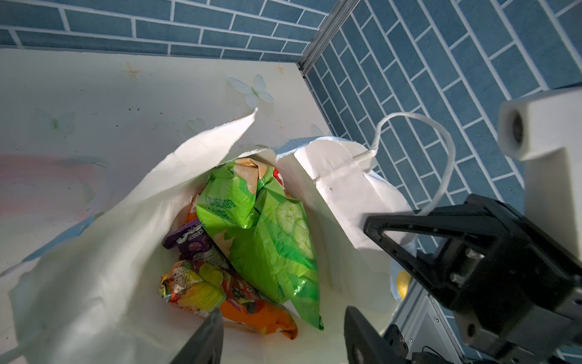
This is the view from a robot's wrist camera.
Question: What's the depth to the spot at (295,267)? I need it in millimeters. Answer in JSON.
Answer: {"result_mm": 169}

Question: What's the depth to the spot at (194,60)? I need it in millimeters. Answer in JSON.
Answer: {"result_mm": 441}

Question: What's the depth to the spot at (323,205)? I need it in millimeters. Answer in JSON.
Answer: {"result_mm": 191}

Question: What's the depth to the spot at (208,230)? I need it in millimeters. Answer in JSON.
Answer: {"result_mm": 258}

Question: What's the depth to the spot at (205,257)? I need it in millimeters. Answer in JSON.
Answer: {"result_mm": 268}

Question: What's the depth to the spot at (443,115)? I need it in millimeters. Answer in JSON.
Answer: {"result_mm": 479}

